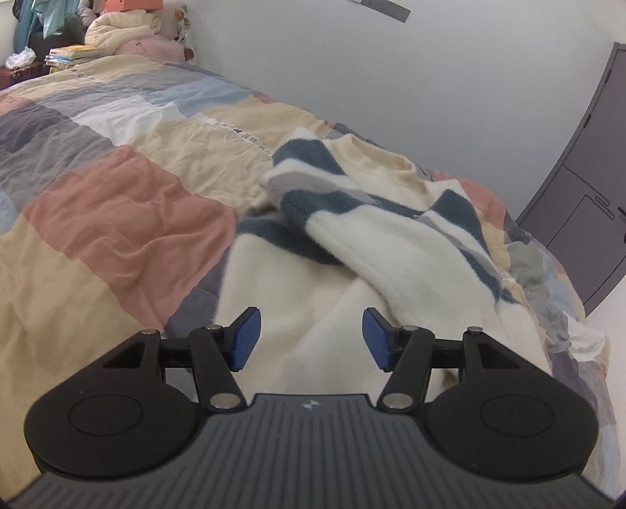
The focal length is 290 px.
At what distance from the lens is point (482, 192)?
2.169 feet

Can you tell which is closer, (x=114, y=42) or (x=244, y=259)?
(x=244, y=259)

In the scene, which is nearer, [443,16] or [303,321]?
[303,321]

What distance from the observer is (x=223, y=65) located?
153.9 centimetres

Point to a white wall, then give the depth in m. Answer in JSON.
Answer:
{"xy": [391, 78], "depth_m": 1.405}

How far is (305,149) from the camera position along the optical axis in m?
0.396

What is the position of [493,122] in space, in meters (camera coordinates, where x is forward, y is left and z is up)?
(1.372, -1.036, 0.707)

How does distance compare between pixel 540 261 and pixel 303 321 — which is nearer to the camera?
pixel 303 321

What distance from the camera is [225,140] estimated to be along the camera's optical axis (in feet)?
1.549

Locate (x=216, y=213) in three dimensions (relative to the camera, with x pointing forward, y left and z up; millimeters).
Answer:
(334, 118, 36)

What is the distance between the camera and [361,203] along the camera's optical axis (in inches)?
13.17

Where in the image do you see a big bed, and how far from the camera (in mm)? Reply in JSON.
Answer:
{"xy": [117, 204], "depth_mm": 259}

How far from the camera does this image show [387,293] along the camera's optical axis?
0.849 feet

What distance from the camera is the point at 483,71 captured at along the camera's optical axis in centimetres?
123.0

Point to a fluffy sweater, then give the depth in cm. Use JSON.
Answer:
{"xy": [352, 250], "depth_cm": 27.7}

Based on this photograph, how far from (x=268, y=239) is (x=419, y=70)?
1.533 metres

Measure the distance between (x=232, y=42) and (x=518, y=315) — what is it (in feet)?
6.280

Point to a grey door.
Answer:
[578, 211]

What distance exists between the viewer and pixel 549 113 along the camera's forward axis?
121.5cm

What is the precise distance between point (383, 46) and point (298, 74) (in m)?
0.517

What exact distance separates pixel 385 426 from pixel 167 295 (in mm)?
232
